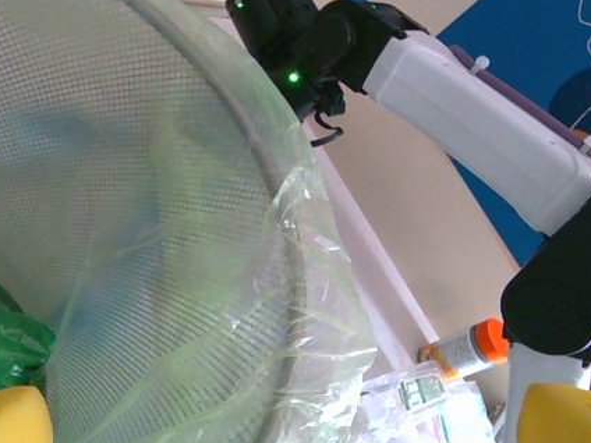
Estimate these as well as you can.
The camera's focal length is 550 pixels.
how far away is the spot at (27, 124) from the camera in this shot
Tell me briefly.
Looks like 0.298 m.
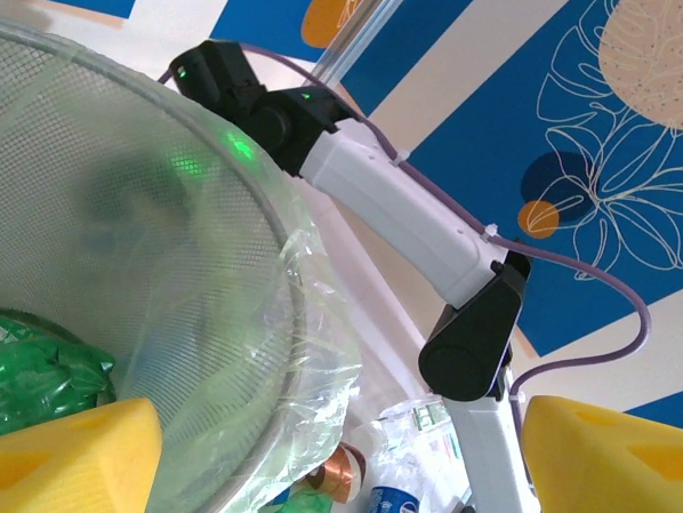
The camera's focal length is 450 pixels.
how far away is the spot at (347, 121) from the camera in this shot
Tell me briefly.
Looks like 0.389 m.
